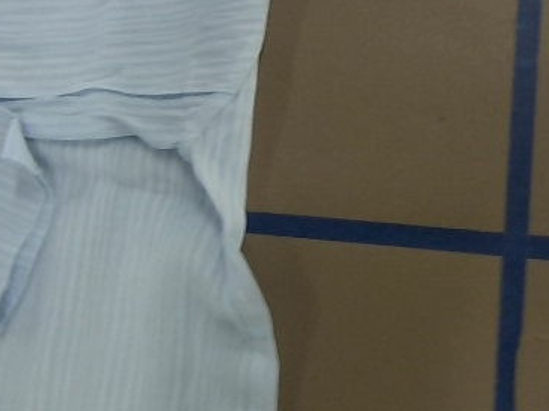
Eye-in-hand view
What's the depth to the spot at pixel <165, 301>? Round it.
31 centimetres
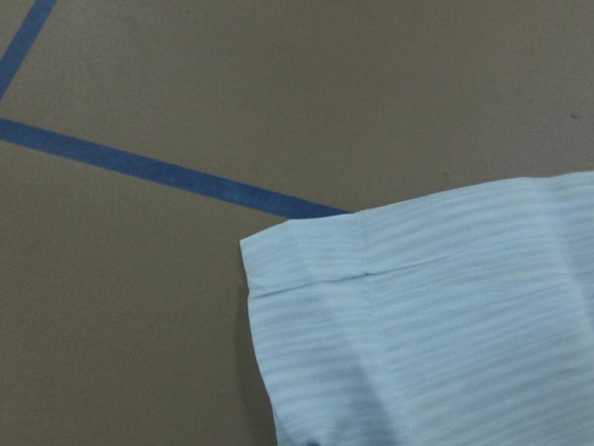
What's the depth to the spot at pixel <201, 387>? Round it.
17 centimetres
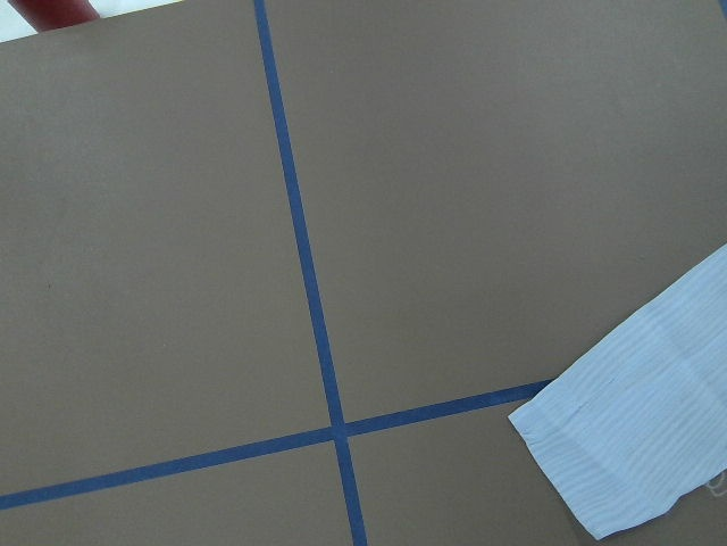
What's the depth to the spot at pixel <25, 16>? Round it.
49 centimetres
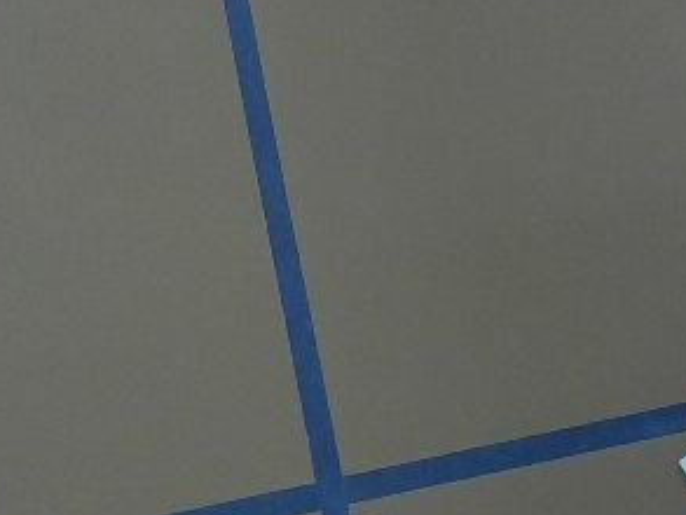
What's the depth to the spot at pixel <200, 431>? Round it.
41 centimetres
